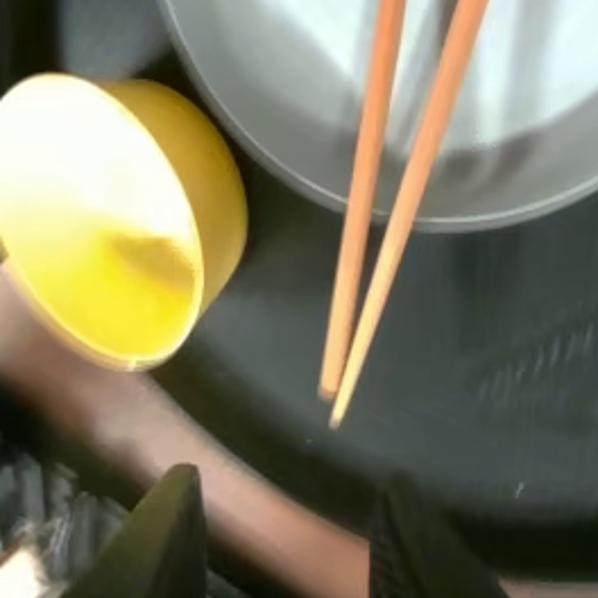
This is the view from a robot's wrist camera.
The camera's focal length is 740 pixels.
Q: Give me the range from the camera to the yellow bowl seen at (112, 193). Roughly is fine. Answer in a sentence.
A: I'd estimate 34 centimetres.
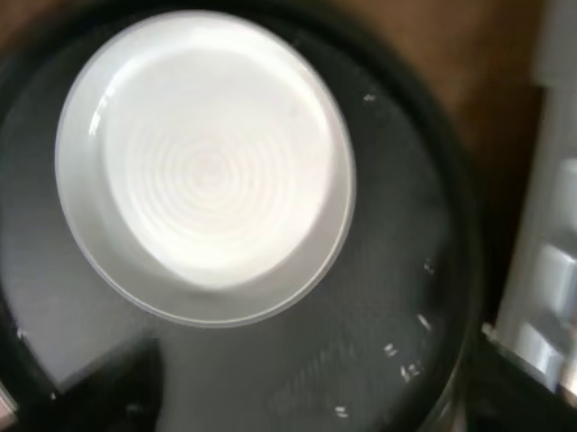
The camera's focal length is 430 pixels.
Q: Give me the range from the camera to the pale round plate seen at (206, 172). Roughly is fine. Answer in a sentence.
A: I'd estimate 27 centimetres.
